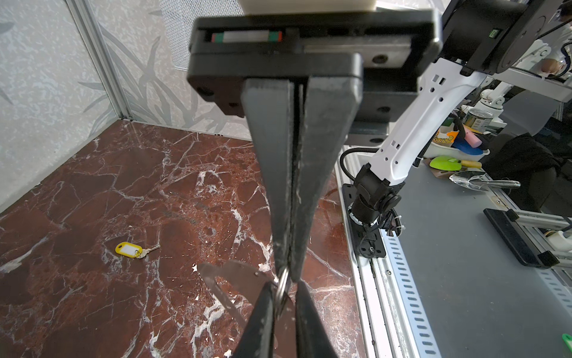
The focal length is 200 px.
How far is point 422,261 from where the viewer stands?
1.497ft

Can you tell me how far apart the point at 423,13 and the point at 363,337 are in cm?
41.9

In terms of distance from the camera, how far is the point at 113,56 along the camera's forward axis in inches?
23.44

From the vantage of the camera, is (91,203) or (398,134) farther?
(91,203)

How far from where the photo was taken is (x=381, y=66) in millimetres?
87

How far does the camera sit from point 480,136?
2.128ft

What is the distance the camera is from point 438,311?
1.275ft

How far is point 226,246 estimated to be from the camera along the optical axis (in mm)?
415

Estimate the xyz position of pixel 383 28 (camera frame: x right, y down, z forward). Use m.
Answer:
(0.037, -0.053, 0.076)

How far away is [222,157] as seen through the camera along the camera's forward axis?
59.6 cm

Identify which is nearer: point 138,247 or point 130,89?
point 138,247

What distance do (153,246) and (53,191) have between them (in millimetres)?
275

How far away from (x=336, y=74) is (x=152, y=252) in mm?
450

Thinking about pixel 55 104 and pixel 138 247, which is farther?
pixel 55 104

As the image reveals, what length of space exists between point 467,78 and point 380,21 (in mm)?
291

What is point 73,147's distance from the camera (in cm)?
53.6

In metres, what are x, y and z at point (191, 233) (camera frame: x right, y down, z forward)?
(-0.197, 0.109, 0.423)

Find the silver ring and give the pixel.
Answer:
(282, 288)
